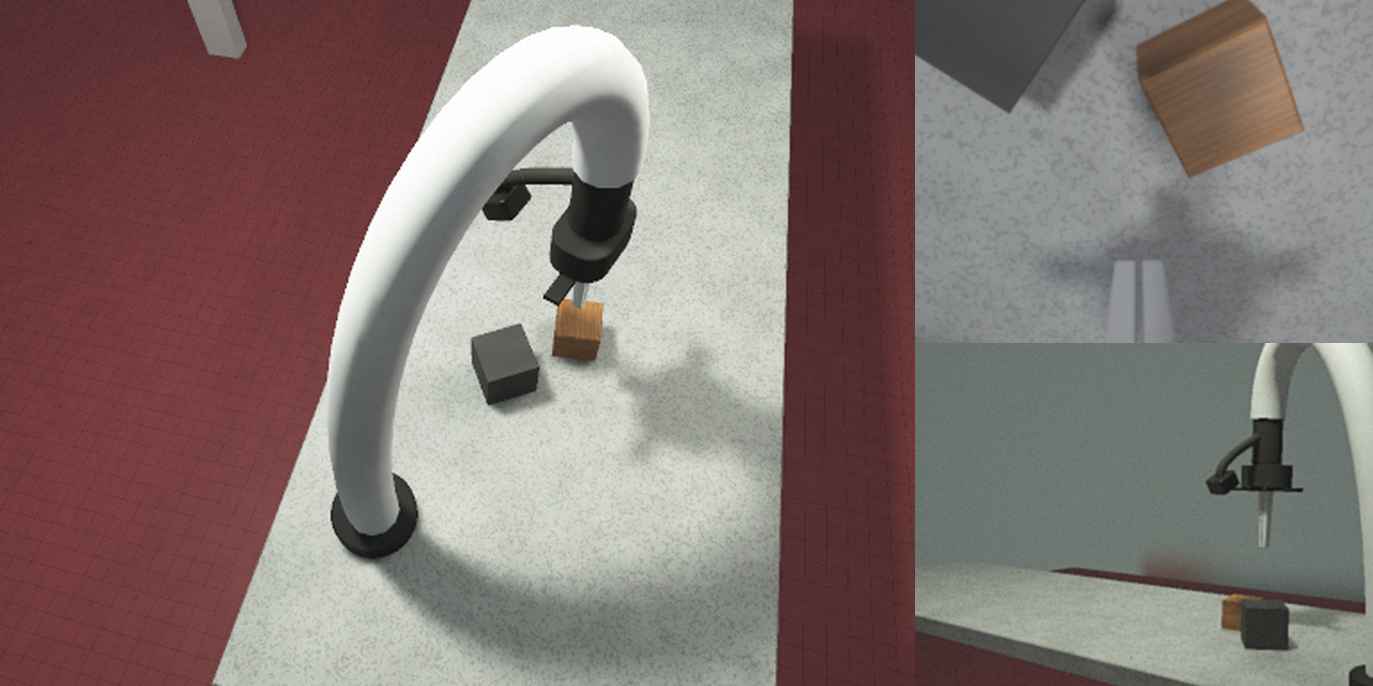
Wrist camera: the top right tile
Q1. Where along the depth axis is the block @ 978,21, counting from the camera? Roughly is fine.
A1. 16 centimetres

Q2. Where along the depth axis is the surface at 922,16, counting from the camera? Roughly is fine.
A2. 16 centimetres

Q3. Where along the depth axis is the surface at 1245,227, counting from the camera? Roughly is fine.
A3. 28 centimetres

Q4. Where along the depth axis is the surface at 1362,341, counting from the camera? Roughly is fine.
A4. 34 centimetres

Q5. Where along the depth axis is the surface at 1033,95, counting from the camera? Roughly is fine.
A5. 23 centimetres

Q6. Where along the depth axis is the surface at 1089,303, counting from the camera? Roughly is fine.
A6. 31 centimetres

